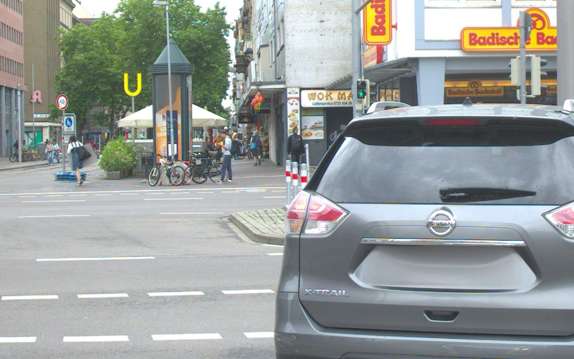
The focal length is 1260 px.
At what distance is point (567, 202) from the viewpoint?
5261mm

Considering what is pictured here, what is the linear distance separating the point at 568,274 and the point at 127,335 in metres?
5.20

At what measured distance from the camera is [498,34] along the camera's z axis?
38327mm

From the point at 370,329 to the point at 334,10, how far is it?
4782 cm

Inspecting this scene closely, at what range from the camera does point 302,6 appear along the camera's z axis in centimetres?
5260

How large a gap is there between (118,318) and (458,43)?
2894cm

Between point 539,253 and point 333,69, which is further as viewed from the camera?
point 333,69

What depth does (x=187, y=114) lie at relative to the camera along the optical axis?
4512 centimetres

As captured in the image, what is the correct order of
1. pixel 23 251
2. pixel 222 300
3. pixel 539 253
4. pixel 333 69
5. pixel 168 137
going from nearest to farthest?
pixel 539 253 < pixel 222 300 < pixel 23 251 < pixel 168 137 < pixel 333 69

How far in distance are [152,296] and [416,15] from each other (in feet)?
90.9

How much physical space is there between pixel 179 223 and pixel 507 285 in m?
19.2

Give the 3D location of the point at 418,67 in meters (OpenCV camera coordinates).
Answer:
(4.16, -3.52, 40.02)

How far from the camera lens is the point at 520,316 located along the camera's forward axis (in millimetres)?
5304

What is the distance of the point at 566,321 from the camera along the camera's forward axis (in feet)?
17.2

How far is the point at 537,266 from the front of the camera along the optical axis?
17.4 ft

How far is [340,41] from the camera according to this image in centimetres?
5269

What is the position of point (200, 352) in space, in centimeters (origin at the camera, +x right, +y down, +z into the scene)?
(-63, 123, 910)

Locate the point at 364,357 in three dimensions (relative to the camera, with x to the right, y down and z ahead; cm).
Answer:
(33, 76, 544)

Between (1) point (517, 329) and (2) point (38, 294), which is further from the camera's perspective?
(2) point (38, 294)

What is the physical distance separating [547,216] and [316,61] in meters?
47.6

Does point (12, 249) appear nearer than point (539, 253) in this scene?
No

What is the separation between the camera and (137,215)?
2627cm

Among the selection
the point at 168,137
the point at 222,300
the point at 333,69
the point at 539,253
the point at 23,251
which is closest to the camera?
the point at 539,253
